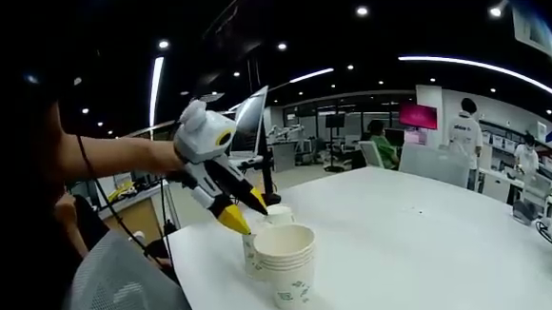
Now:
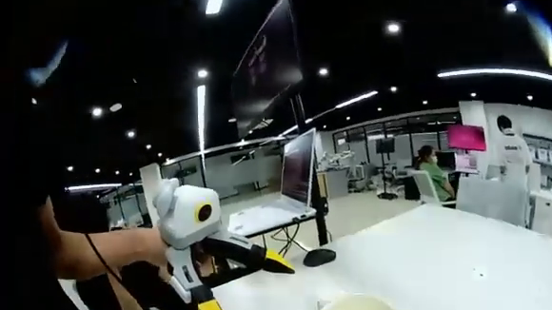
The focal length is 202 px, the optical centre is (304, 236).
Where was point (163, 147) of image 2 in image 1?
[114, 124]
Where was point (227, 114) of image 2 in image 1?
[179, 88]
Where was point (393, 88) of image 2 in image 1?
[350, 67]
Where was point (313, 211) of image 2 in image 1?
[260, 158]
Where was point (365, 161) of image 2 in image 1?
[314, 135]
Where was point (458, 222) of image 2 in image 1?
[401, 179]
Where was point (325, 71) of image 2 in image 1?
[284, 46]
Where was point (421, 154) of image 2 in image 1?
[371, 130]
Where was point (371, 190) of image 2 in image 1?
[318, 164]
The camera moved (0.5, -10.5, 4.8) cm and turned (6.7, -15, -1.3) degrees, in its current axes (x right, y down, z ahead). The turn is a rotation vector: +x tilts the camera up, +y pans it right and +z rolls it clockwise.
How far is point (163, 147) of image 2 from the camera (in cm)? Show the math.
In image 1: (114, 124)
Lens distortion: too large to triangulate
Depth: about 398.7 cm
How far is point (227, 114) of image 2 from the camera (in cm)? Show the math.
In image 1: (179, 88)
Lens distortion: too large to triangulate
Depth: about 364.9 cm
